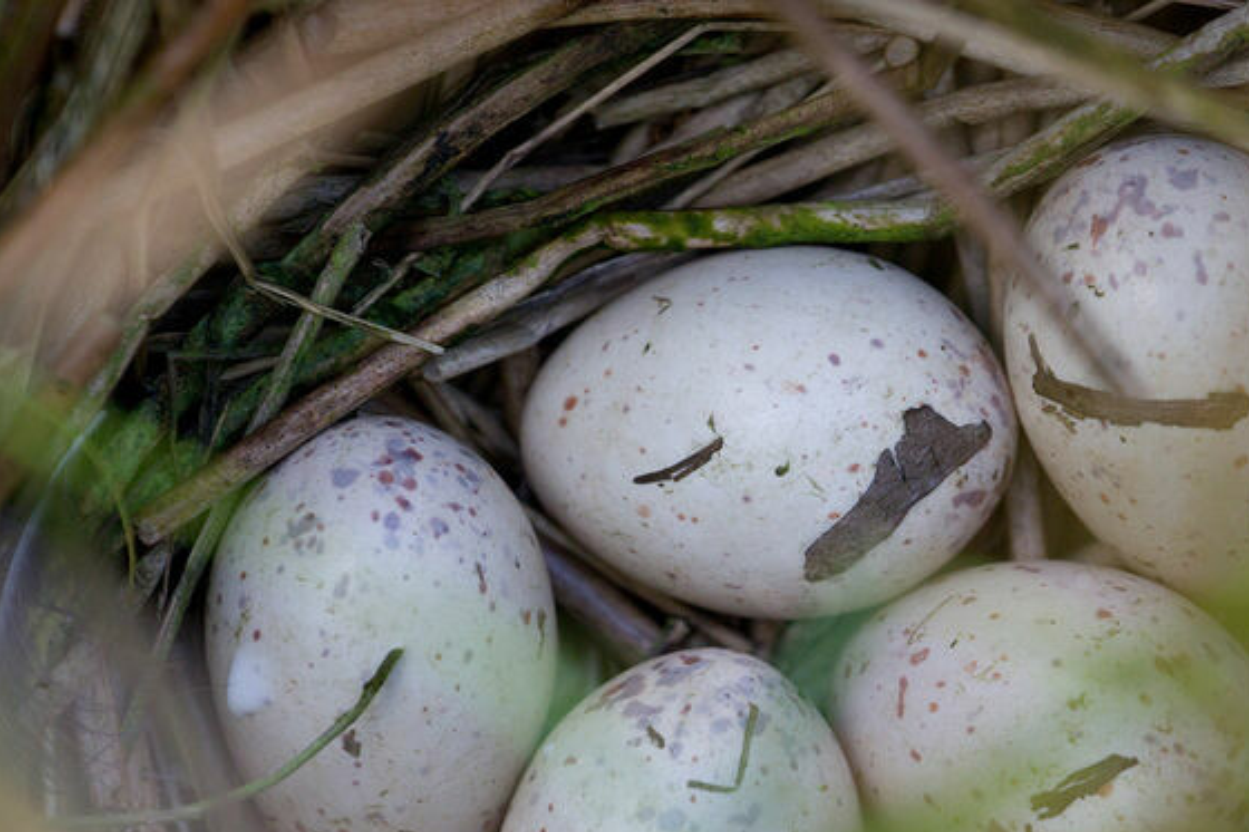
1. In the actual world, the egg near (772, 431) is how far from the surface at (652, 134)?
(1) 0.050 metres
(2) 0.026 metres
(2)
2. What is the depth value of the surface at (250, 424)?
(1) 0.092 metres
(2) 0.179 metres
(2)
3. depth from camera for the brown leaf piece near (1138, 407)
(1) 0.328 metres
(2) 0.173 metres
(2)
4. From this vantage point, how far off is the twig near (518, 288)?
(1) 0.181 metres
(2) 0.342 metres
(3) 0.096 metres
(1)
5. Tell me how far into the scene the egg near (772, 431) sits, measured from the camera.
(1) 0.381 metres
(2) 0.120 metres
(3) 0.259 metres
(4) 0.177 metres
(4)
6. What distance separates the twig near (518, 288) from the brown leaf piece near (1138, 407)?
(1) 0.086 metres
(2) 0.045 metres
(2)
